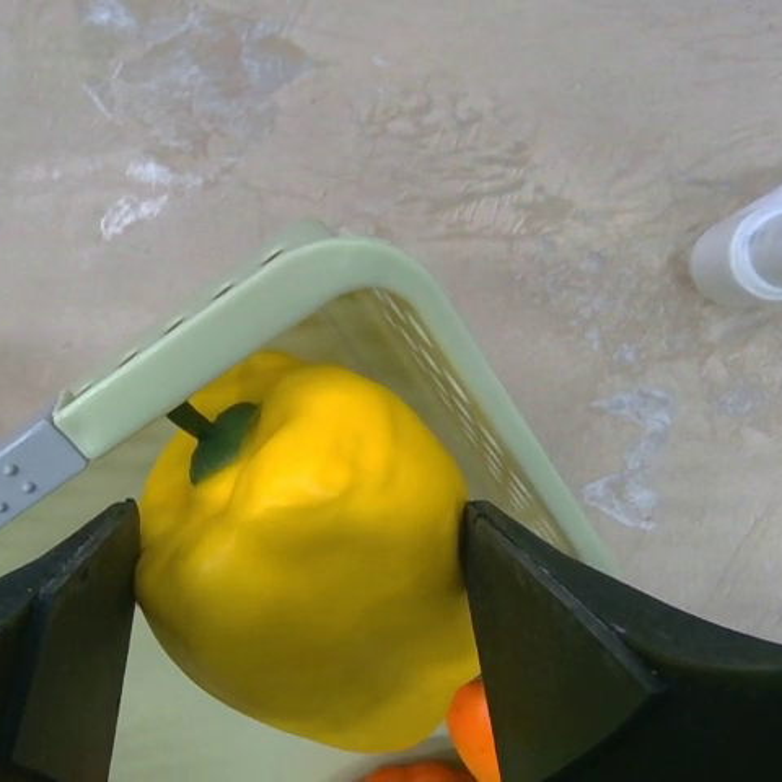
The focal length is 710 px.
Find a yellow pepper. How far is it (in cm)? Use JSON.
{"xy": [302, 595], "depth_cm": 12.9}
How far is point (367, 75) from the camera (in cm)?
29.8
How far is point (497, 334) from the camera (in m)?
0.298
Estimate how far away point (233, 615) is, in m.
0.127
